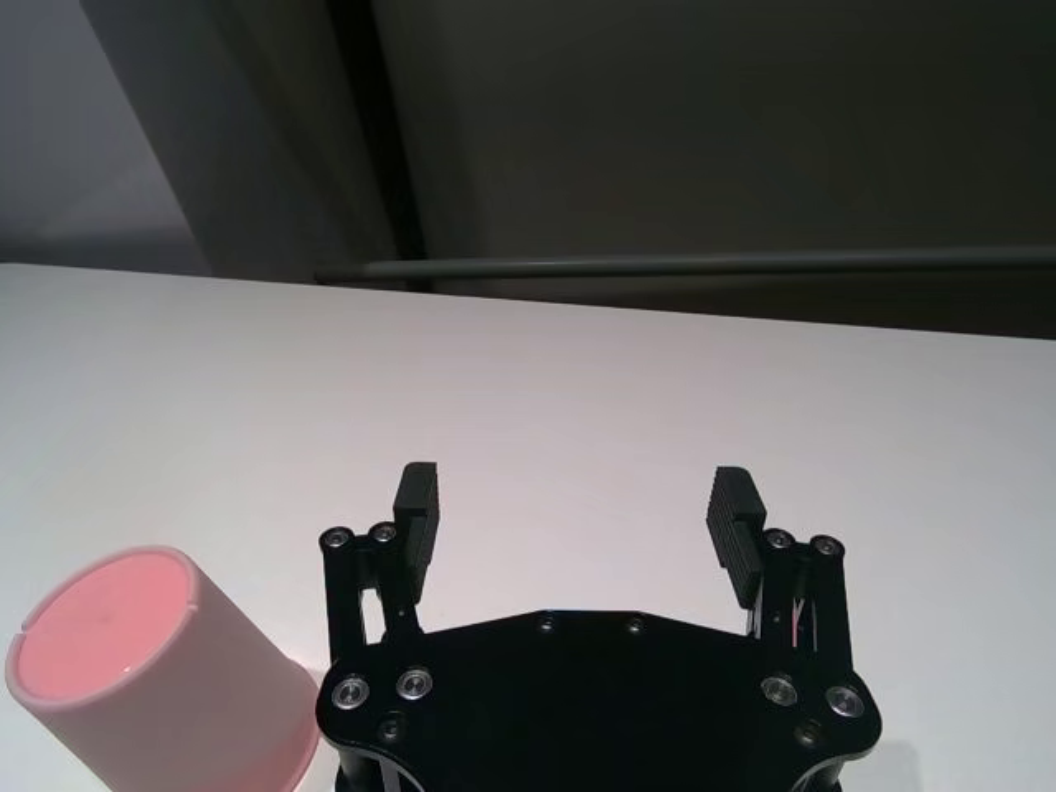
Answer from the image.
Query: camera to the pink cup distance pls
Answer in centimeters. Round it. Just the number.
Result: 17
